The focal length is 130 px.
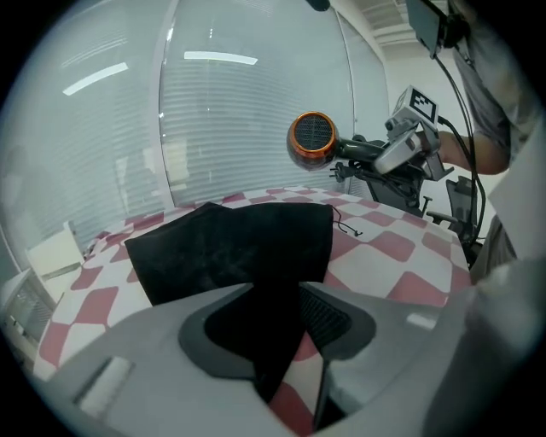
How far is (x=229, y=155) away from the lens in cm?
41.7

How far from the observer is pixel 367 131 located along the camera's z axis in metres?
0.820

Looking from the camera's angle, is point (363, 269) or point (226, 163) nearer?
point (363, 269)

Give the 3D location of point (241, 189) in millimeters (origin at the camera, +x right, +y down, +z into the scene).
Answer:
(-127, -114, 487)

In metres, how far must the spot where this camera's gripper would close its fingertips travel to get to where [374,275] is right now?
0.111

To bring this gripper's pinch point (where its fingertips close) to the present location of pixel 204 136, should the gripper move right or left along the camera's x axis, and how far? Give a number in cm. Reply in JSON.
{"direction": "left", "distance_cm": 23.4}

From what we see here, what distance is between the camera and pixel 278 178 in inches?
22.13

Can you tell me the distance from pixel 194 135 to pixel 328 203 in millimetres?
470

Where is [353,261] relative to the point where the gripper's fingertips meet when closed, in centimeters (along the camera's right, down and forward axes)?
(9.5, 0.1, 3.5)

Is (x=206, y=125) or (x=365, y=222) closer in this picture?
(x=365, y=222)

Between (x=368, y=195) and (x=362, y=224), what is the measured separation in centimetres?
127.5

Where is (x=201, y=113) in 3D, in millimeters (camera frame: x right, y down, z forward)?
(-231, -339, 312)

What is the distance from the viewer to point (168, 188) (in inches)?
12.95

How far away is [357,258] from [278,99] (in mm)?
617

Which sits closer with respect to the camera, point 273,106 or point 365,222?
point 365,222

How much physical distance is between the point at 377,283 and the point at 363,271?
21 mm

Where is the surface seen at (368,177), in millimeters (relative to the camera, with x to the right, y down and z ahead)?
(174, -77, 198)

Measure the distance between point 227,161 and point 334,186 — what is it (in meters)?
0.710

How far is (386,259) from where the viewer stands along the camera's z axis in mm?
138

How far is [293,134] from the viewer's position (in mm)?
153

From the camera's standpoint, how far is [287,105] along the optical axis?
0.446 m

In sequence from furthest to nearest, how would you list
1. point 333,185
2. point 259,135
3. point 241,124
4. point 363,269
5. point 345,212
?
point 333,185 > point 259,135 > point 241,124 > point 345,212 > point 363,269

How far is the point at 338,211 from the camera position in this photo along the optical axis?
297 mm

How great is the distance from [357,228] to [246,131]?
1.541 feet

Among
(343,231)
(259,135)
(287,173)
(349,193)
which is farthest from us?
(349,193)

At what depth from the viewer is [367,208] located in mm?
306
